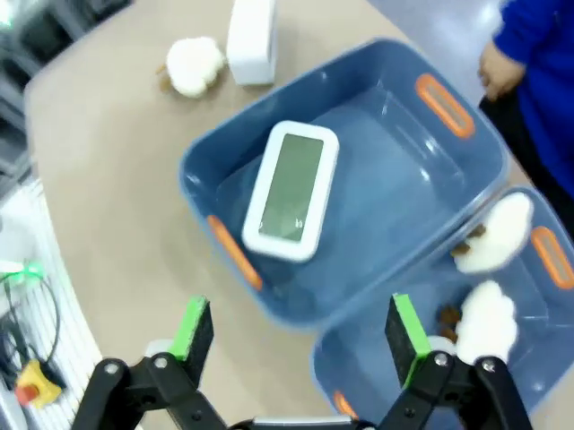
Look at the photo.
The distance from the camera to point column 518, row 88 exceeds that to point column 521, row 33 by 10.7 cm.
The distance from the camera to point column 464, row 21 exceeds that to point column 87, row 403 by 132.0 cm.
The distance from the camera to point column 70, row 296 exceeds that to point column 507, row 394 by 45.5 cm.
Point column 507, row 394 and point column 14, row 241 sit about 76.3 cm from each other.
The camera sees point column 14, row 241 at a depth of 50.2 cm.
